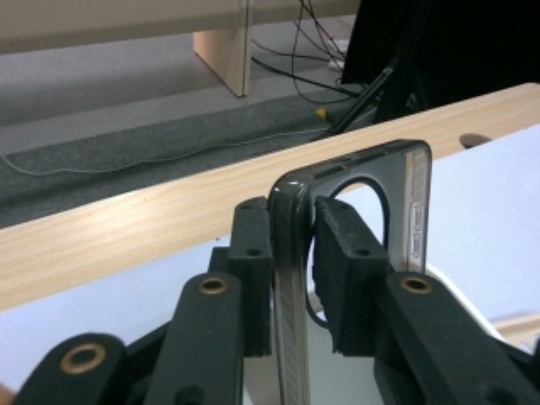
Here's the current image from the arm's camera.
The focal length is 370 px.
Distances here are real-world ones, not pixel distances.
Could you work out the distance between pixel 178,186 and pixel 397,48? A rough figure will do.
133 cm.
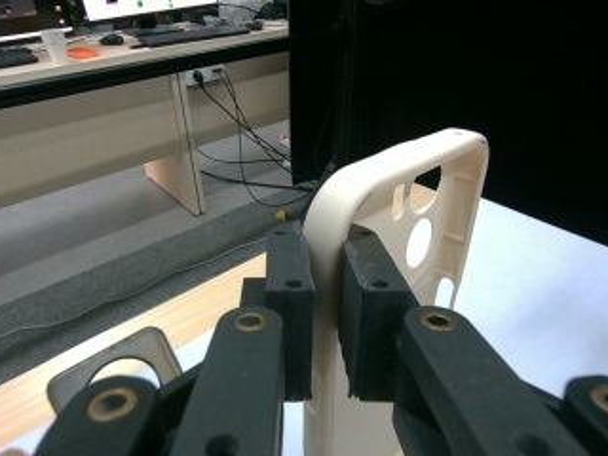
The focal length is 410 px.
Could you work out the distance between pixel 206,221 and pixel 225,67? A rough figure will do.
68 cm.
